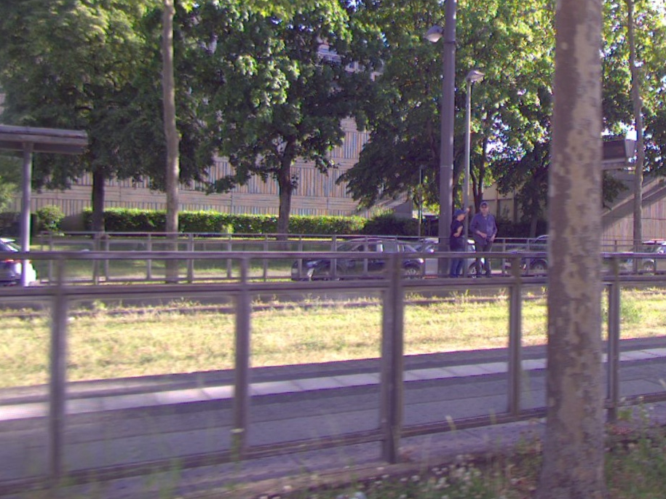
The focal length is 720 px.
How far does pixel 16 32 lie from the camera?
36.2 meters

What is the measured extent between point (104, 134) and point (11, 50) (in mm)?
7101

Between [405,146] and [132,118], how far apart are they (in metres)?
14.5

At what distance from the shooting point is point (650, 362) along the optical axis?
575 centimetres

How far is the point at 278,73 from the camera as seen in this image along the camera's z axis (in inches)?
964

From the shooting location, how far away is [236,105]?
30.6 meters

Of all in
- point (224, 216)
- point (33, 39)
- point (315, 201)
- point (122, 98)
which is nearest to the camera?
point (33, 39)

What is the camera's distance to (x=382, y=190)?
1881 inches

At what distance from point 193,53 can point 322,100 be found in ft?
19.6

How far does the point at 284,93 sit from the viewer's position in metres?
28.0

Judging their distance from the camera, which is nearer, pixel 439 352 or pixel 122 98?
pixel 439 352

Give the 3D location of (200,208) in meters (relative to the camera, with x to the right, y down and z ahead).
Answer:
(-8.43, -2.60, 48.94)

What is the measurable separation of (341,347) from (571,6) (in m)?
5.69

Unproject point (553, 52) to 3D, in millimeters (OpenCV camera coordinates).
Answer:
(962, -828, 2997)

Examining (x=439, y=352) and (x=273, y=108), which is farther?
(x=273, y=108)

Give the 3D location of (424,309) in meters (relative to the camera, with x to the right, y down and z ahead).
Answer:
(1.55, 0.96, 11.87)

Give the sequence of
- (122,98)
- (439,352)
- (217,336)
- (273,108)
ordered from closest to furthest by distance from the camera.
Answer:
(439,352)
(217,336)
(273,108)
(122,98)

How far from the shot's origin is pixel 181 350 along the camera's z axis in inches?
326

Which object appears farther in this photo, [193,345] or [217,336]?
[217,336]

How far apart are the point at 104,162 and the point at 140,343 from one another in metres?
27.1

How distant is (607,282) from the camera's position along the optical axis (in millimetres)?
3876

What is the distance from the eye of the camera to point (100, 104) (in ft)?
116

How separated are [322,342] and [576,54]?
599 centimetres
